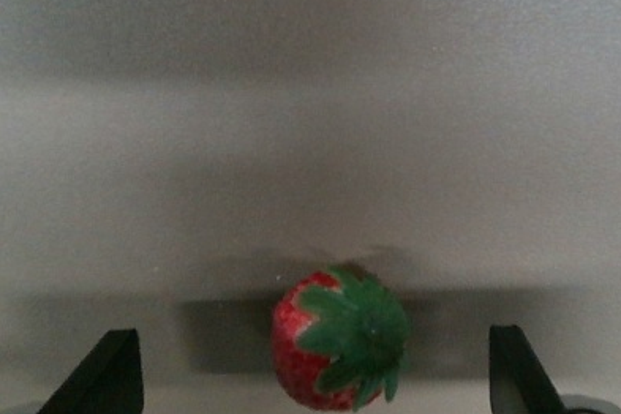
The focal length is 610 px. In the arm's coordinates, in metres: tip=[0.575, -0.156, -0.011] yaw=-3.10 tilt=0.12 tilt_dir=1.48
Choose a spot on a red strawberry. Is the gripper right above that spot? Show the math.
Red strawberry: pixel (340, 327)
Spot straight below the gripper: (316, 340)
Error right in the image ≈ 0.008 m
Error up in the image ≈ 0.018 m
Image right, in the arm's axes = (cos(yaw), sin(yaw)) = (cos(-3.10), sin(-3.10)) = (-0.999, -0.042)
Image up, in the arm's axes = (-sin(yaw), cos(yaw)) = (0.042, -0.999)
Move = error right × image right + error up × image up = 0.008 × (-0.999, -0.042) + 0.018 × (0.042, -0.999) = (-0.007, -0.018) m
New position = tip + move = (0.575, -0.156) + (-0.007, -0.018) = (0.568, -0.174) m
Distance to move = √((-0.007)² + (-0.018)²) = 0.019 m
Lined up (within 0.02 m)? 0.019 < 0.02, so yes
